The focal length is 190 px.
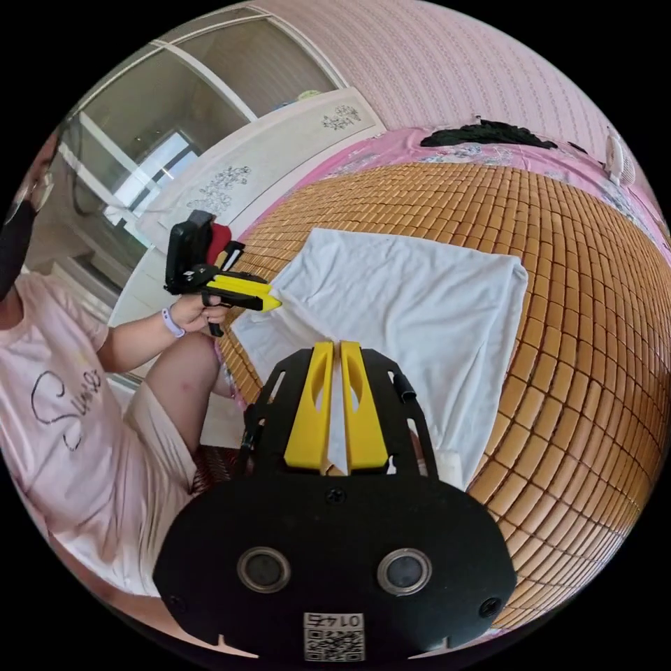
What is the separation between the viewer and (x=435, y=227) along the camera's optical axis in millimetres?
305

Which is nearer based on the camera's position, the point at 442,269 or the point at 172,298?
the point at 442,269

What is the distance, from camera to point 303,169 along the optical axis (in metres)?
0.990

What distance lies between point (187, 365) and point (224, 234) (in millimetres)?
546

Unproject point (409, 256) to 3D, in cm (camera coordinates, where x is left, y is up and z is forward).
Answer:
(-12.3, 14.2, 29.9)

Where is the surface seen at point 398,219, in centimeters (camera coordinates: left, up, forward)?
(-13.5, 26.4, 36.4)

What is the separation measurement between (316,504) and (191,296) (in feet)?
1.064

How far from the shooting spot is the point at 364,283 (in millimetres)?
316

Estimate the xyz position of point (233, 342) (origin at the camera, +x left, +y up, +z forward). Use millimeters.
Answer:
(247, -3, 429)

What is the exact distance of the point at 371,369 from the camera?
94mm

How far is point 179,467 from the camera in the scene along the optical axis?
28.8cm

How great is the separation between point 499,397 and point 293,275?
0.433m

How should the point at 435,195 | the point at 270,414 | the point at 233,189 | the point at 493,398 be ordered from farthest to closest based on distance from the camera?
1. the point at 233,189
2. the point at 435,195
3. the point at 493,398
4. the point at 270,414

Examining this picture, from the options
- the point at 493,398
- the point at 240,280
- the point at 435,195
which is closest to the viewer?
the point at 493,398

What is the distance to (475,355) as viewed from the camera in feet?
0.607

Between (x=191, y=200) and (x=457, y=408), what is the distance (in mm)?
1372

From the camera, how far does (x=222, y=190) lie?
802mm

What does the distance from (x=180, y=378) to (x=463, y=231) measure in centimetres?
72.6

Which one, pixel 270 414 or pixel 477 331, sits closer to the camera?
pixel 270 414

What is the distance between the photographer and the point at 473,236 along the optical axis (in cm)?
25.9

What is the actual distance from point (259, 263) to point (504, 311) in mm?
656

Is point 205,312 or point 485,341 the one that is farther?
point 205,312

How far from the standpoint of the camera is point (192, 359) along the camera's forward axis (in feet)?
1.546
